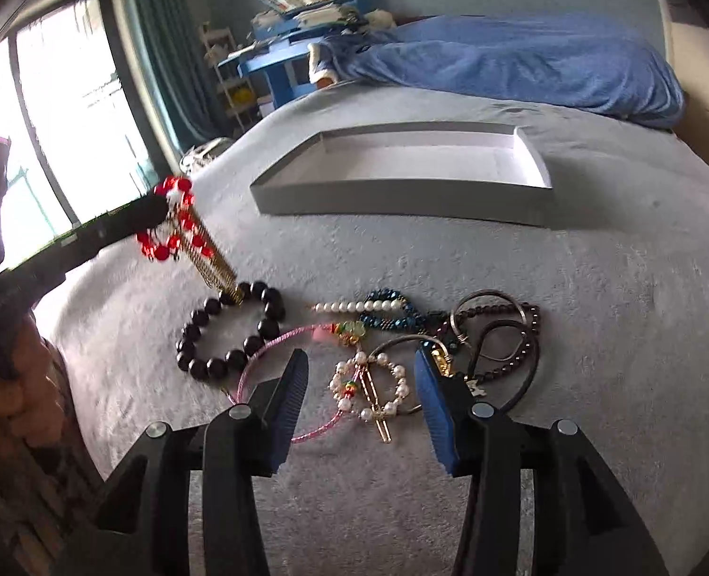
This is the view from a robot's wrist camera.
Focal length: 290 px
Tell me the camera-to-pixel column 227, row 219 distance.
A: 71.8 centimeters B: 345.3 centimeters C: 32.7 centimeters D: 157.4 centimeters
C

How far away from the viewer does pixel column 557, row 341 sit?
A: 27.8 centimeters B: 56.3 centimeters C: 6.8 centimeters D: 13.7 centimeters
D

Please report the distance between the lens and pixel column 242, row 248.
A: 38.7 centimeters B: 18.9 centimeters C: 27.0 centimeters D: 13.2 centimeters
C

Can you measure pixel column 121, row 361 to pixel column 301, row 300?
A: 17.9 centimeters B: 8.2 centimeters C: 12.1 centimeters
A

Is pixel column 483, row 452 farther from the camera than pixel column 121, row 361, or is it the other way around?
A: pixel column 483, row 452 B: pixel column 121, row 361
B

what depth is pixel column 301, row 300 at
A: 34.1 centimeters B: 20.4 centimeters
B

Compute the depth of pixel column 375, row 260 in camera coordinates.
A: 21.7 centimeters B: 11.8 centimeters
A

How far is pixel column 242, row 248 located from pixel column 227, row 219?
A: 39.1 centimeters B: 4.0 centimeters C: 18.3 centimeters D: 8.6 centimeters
D

